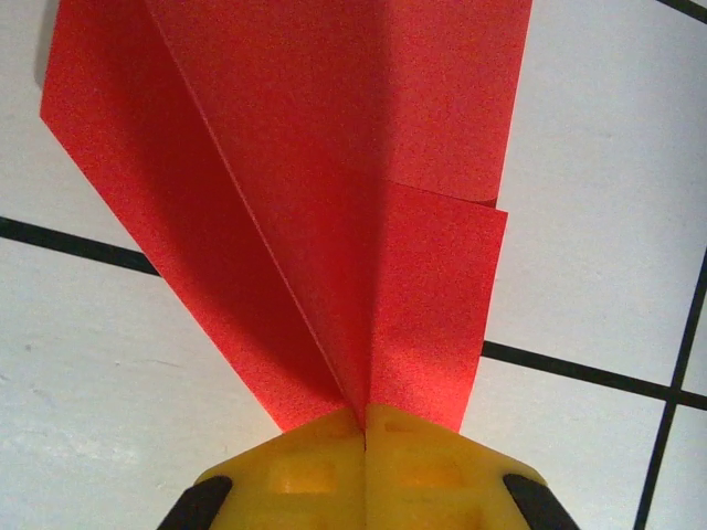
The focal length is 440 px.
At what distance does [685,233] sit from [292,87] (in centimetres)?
11.0

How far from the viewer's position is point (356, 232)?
0.312 ft

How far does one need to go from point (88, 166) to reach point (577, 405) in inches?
4.99

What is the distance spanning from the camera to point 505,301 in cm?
10.7

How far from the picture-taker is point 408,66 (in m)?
0.10

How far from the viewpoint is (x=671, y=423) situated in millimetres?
119

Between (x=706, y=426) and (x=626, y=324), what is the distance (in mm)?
41

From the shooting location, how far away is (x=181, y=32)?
0.287 feet

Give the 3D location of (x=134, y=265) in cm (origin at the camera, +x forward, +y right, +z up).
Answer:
(9.0, -4.5, 0.1)

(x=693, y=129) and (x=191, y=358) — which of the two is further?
(x=693, y=129)

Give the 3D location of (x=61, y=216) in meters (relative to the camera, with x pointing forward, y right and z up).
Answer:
(0.086, -0.058, 0.011)

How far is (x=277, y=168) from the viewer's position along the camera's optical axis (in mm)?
92

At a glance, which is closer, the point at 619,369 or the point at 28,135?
the point at 28,135

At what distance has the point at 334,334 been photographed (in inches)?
3.73

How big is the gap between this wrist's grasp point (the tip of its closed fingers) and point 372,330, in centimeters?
2.1

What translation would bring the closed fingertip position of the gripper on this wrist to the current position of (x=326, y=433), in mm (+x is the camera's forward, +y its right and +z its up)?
(-16, -7, 5)

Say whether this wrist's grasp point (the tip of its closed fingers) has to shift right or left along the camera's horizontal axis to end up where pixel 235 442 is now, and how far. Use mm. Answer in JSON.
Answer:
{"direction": "left", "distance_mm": 28}

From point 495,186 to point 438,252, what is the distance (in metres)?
0.02

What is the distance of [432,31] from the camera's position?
0.318 ft

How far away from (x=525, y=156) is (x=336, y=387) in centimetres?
7.1

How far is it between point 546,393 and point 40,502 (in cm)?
11.6

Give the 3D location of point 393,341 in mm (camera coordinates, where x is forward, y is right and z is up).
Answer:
(97, 9, -16)

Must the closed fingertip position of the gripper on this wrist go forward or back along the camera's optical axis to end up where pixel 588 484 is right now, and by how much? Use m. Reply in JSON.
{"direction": "forward", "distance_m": 0.021}

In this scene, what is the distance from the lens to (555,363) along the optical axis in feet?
0.36

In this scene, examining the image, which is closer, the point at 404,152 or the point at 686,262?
the point at 404,152
